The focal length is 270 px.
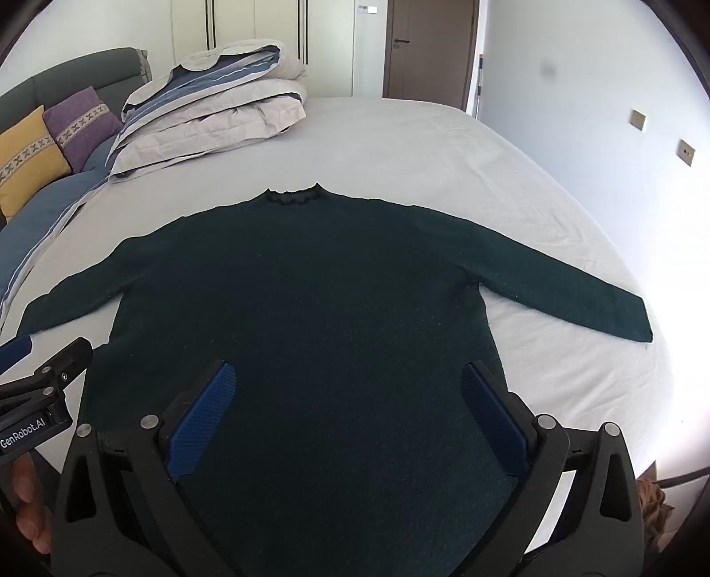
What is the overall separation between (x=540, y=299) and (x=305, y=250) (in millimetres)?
344

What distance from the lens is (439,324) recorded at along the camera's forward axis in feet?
0.966

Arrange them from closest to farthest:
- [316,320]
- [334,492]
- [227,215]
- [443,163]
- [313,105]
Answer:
1. [334,492]
2. [316,320]
3. [227,215]
4. [443,163]
5. [313,105]

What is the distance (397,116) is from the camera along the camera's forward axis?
94.5cm

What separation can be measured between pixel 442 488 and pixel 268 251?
0.345 metres

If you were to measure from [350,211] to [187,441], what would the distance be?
1.368 feet

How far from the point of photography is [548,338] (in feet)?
0.947

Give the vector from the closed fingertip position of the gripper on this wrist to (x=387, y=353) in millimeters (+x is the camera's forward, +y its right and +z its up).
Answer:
(142, 38, -27)

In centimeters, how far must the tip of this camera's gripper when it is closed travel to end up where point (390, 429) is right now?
12.9

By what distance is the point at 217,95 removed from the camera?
0.630 metres

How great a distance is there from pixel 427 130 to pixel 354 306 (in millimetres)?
831

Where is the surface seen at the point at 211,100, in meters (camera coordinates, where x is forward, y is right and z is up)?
(0.632, -0.428, 0.599)

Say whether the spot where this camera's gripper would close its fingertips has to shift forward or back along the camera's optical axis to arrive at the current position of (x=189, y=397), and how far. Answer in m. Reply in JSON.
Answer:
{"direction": "back", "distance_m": 0.047}

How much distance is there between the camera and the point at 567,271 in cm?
36.5

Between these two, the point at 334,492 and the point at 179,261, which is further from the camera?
the point at 179,261

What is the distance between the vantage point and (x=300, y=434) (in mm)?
214

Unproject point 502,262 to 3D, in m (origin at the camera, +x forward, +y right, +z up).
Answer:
(0.372, 0.235, 0.043)

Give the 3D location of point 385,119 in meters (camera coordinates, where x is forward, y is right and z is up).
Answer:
(0.901, 0.144, 0.655)

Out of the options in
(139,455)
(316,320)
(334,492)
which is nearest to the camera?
(139,455)

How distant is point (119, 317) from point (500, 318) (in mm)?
512

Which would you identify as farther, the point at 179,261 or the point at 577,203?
the point at 577,203

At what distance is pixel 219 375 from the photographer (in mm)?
100

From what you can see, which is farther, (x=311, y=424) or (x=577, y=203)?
(x=577, y=203)

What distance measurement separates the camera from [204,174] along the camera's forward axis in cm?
58.9

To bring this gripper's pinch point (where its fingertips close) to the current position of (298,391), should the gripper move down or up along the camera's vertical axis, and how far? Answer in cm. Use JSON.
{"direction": "down", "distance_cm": 5.8}

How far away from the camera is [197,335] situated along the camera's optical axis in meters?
0.276

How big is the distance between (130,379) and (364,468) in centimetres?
26.8
